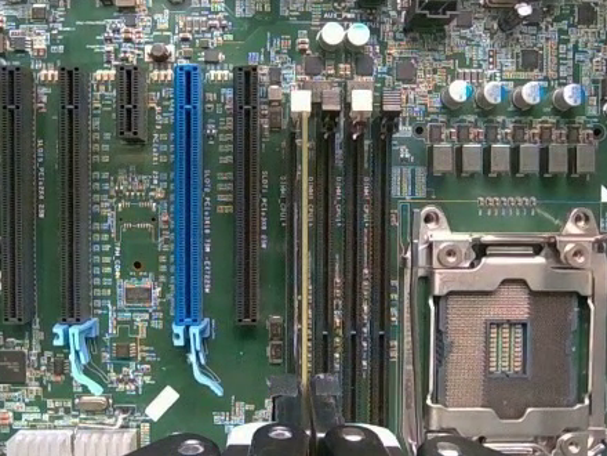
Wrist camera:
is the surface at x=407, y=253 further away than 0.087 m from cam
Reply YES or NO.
YES
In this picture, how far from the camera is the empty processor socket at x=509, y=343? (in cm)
Around 20.8 cm.
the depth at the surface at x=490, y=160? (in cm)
Its depth is about 20.3 cm.
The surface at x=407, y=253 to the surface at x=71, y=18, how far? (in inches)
Roughly 6.0 in in a straight line.
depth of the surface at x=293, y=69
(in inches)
Somewhere near 7.9 in.
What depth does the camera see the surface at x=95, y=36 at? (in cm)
The depth is 19.5 cm.
